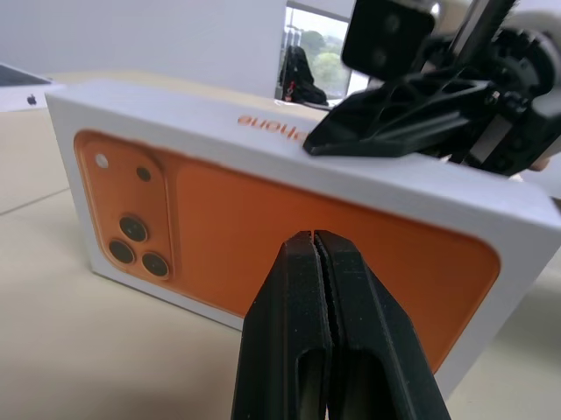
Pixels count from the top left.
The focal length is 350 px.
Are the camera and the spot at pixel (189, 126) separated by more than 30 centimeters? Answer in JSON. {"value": false}
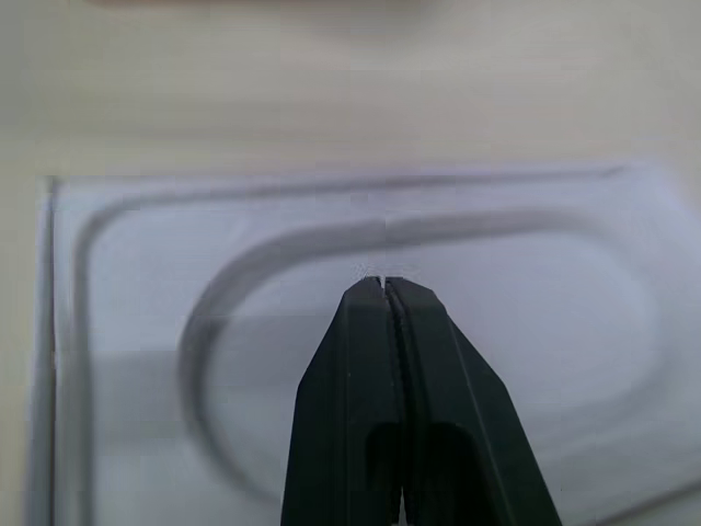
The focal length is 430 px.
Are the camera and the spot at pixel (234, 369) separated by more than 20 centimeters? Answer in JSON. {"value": false}
